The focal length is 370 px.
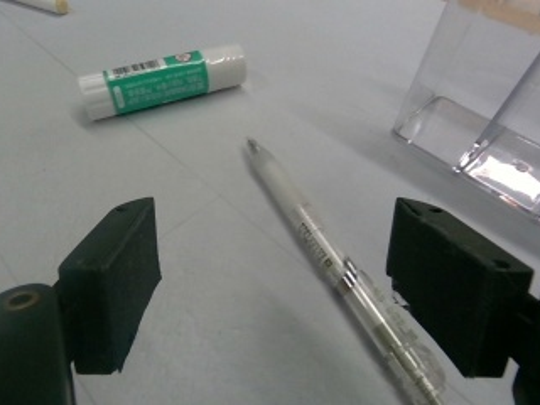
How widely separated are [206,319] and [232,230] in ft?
0.142

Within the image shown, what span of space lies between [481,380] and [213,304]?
97 millimetres

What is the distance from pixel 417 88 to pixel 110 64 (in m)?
0.195

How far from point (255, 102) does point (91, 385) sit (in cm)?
17.4

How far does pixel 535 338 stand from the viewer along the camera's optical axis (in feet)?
0.230

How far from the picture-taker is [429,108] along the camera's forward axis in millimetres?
201

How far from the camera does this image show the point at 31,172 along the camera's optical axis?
0.179 meters

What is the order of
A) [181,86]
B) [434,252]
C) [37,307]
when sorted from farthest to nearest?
[181,86] > [434,252] > [37,307]

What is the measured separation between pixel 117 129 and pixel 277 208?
0.343 ft

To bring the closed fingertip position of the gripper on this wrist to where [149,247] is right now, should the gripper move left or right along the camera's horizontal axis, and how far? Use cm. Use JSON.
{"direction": "left", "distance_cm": 3.0}

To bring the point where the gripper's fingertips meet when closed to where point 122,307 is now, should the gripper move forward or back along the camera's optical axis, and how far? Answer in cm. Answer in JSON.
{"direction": "back", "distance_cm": 4.0}

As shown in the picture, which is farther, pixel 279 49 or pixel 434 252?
pixel 279 49

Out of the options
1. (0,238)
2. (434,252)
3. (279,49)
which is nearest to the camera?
(434,252)

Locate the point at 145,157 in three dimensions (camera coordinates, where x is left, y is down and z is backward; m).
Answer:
(0.067, -0.024, -0.192)

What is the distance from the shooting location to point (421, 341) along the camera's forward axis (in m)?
0.143

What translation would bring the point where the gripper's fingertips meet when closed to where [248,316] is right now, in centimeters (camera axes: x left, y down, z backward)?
(0.8, 3.7, -3.3)

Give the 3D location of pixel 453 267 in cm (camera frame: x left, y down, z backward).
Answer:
(-3.9, 1.4, -8.2)

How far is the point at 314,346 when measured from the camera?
141 mm

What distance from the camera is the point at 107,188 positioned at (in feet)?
0.582

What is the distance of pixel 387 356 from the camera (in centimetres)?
13.9

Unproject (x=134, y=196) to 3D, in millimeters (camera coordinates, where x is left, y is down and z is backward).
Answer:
(67, -3, -176)

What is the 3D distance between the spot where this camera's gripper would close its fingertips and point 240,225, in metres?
0.060

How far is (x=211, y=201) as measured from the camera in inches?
7.02

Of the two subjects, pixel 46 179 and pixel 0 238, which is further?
pixel 46 179

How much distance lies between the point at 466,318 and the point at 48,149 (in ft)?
0.669

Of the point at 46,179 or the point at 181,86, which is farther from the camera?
the point at 181,86

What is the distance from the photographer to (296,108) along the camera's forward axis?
228 mm
